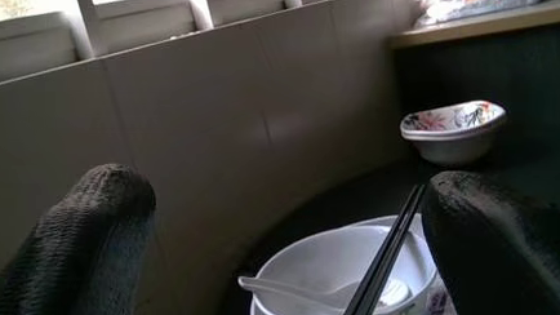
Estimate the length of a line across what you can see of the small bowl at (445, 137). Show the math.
Real span ≈ 10.4 cm
Endpoints: (413, 144), (499, 126)
Span in the image = sqrt((499 - 413)^2 + (144 - 126)^2) = 88 px
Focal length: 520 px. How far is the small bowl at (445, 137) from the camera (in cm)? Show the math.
Depth = focal length * real span / span in the image = 520 * 10.4 / 88 = 61.5 cm
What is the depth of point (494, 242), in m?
0.076
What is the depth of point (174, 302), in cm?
49.9
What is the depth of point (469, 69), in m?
0.793
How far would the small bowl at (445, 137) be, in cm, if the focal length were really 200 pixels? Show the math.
Depth = focal length * real span / span in the image = 200 * 10.4 / 88 = 23.6 cm
